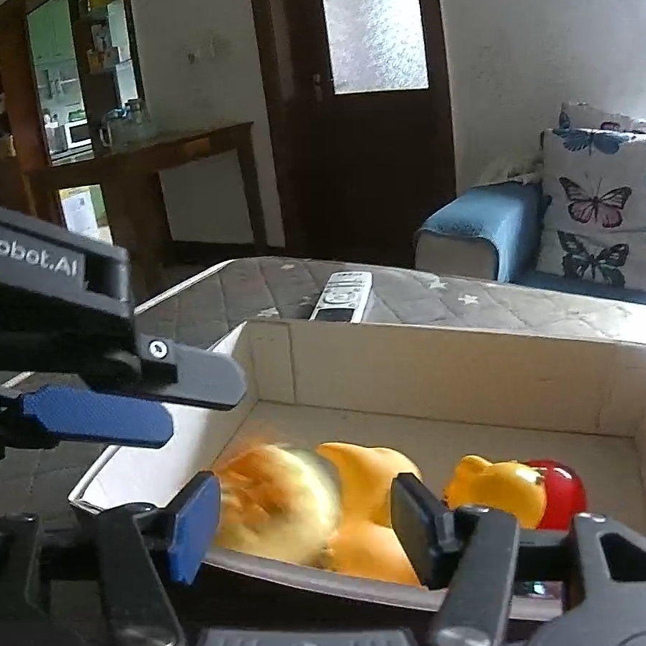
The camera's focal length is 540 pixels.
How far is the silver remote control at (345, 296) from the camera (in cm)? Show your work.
Real size ≈ 5.3 cm
Edge pixels: (320, 295), (369, 297)
Apparent size = √((369 − 320)² + (297 − 295)²) = 49 px
Distance = focal length × real size / apparent size = 540 × 5.3 / 49 = 58.4 cm
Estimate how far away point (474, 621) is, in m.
0.06
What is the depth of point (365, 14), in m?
2.10
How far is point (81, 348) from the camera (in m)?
0.14
